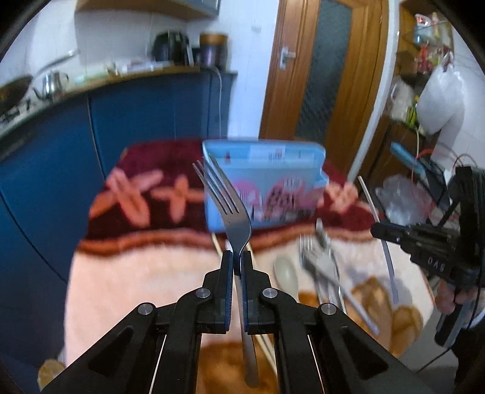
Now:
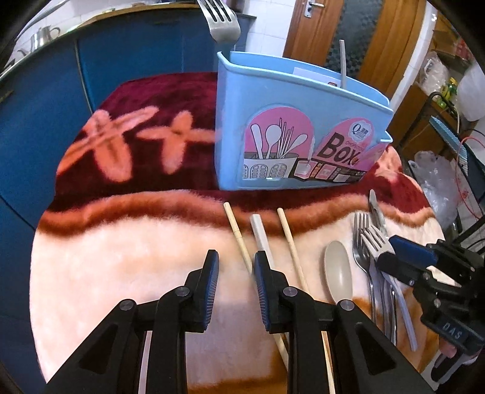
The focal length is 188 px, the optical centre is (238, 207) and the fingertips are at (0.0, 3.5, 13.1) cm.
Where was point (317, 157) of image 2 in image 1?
[266, 205]
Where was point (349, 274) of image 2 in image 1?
[295, 278]
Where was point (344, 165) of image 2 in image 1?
[289, 207]
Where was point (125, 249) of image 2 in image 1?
[150, 263]
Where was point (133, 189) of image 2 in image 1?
[153, 229]
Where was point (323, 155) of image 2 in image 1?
[270, 203]
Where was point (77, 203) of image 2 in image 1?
[111, 236]
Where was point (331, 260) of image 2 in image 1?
[280, 267]
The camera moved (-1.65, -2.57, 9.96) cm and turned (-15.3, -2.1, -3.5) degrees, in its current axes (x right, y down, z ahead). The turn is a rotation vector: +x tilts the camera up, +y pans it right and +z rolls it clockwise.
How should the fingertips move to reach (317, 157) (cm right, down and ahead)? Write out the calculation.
Match in image 1: (266, 205)
Lens distortion: too large to triangulate
Estimated depth ~ 14.4 cm
Right of the camera ~ 6.6 cm
Down from the camera ~ -4.2 cm
Offset = (right, down, depth) - fingertips = (6.6, -4.2, 14.4) - (0.0, 3.5, 13.1) = (6.6, -7.7, 1.3) cm
Between the fingers? no
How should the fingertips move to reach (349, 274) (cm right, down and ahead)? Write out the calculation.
Match in image 1: (295, 278)
Lens distortion: too large to triangulate
Estimated depth ~ 12.7 cm
Right of the camera ~ 9.1 cm
Down from the camera ~ 5.5 cm
Offset = (right, down, depth) - fingertips = (9.1, 5.5, 12.7) - (0.0, 3.5, 13.1) = (9.1, 2.0, -0.4) cm
Between the fingers? no
